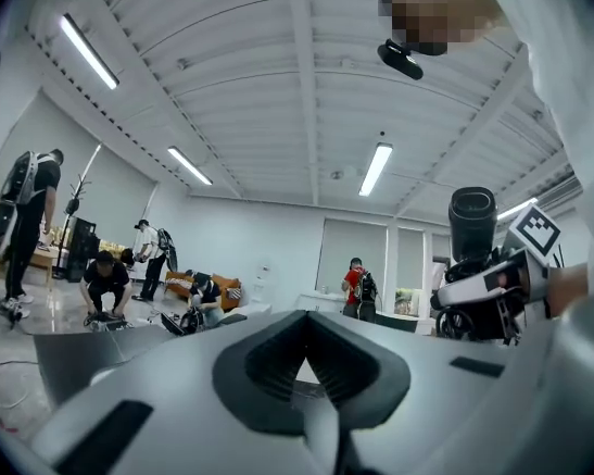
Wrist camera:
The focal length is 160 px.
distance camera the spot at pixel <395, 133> 5.2 feet
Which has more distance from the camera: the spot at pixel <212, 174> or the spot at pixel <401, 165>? the spot at pixel <212, 174>
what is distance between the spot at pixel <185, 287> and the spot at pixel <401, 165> 15.0 feet
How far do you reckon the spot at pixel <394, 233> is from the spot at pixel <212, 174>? 14.5 feet
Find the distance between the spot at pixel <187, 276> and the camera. 11.2 feet
